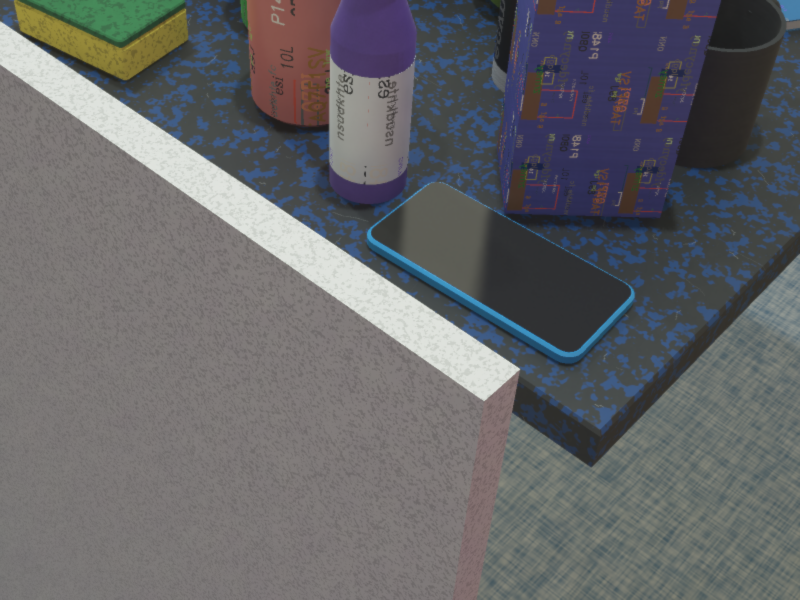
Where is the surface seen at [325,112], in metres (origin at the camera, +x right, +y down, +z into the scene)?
(-0.046, -0.117, 0.721)

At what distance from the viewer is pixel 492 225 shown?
66.6 cm

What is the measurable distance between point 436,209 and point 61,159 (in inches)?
9.07

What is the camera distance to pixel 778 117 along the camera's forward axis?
0.767 metres

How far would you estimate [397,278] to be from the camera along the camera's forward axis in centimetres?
64.4

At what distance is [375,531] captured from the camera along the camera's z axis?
0.503 meters

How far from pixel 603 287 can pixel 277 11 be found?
246 millimetres

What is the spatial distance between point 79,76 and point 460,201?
0.812 ft

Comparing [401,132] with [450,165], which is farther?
[450,165]

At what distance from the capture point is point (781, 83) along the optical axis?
2.607ft

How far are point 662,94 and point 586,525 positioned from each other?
1.106 m

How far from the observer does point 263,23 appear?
0.685m

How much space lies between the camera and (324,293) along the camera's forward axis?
1.403 ft

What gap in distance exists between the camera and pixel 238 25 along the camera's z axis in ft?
2.662

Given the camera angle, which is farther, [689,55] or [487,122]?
[487,122]

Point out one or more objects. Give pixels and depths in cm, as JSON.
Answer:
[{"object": "phone", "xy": [502, 271], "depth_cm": 64.0}]

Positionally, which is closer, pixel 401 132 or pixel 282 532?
pixel 282 532

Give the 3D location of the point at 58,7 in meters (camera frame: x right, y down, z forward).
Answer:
(-0.224, -0.192, 0.759)
